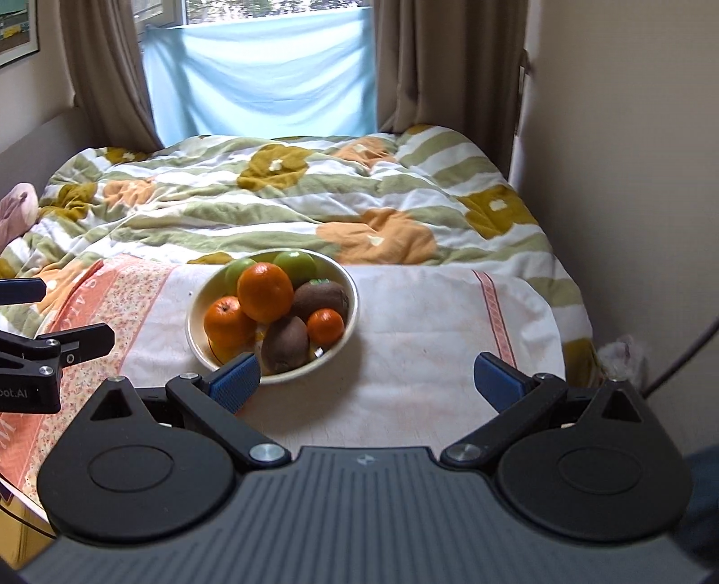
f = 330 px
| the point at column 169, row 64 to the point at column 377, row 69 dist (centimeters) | 104.9 |
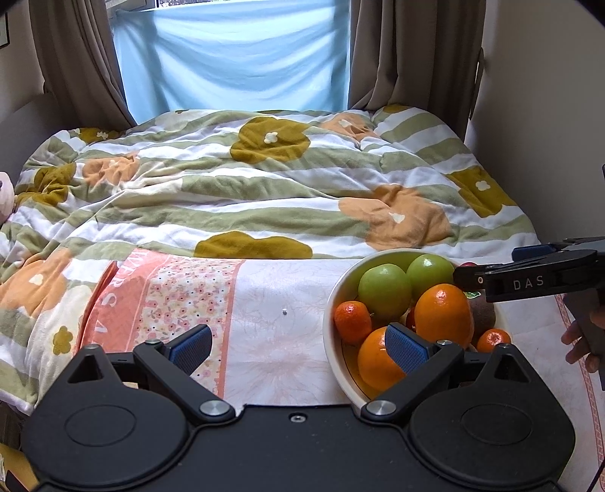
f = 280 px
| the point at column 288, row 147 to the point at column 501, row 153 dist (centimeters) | 91.7 |
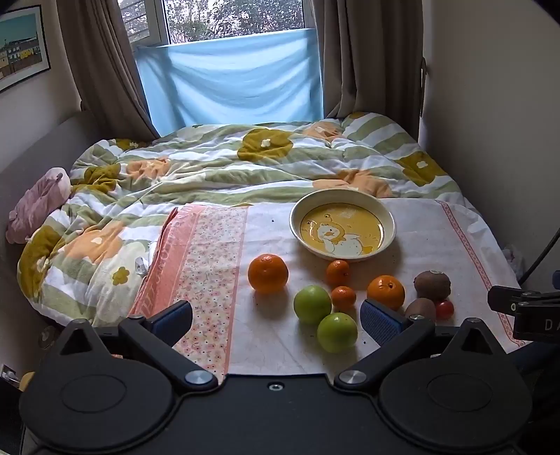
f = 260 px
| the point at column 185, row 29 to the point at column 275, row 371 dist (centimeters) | 181.3 |
